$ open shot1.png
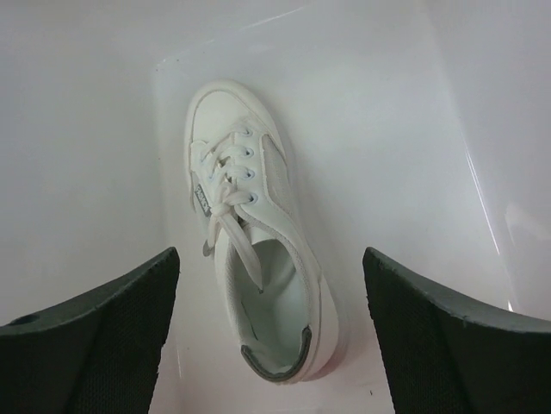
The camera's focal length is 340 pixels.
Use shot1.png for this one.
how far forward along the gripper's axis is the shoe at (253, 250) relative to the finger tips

0.029 m

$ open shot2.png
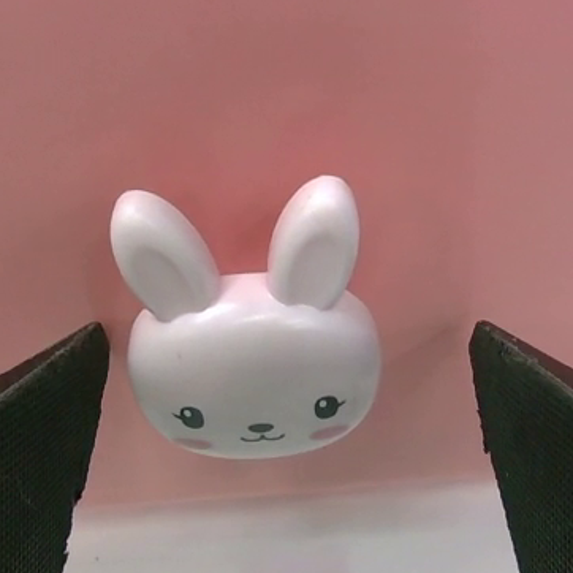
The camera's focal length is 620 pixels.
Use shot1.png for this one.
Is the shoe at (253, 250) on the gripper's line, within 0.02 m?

nope

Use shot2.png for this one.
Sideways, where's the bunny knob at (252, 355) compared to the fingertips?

left 0.007 m

